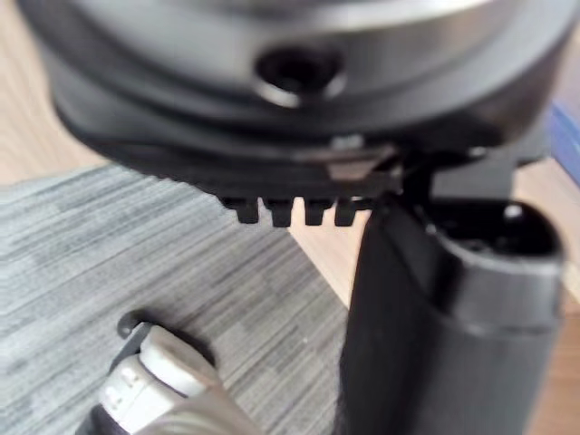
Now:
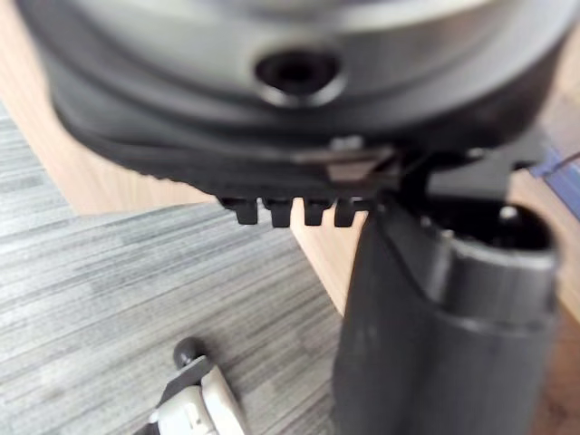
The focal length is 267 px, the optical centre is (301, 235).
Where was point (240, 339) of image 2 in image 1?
[204, 289]
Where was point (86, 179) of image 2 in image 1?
out of view
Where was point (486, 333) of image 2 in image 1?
moved
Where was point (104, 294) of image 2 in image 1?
[50, 265]
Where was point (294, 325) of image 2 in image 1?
[259, 269]
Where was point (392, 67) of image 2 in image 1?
moved
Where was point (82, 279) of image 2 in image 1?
[21, 253]
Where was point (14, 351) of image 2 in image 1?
out of view
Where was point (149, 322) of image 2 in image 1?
[104, 285]
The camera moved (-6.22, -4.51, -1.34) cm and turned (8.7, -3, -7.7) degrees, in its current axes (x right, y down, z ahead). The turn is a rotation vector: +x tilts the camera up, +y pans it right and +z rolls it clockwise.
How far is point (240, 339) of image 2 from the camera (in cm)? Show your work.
Match in image 1: (204, 289)
Lens distortion: small
Without the rotation = (204, 289) rotated by (-8.7, 3, 7.7) degrees = (207, 318)
Shift in x = 207 - 240 = -33 px
Pixels from centre = 207 - 301 = -94 px
Depth = (focal length * move right - pixels from centre * move ahead) / shift = (267 * (-6.22) - (-94) * (-1.34)) / (-33) = (-1660.74 - 125.96) / (-33) = -1786.7 / (-33) = 54.1 cm
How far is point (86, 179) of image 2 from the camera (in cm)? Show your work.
Match in image 1: out of view, so can't triangulate
Depth by eye ~ 40.7 cm
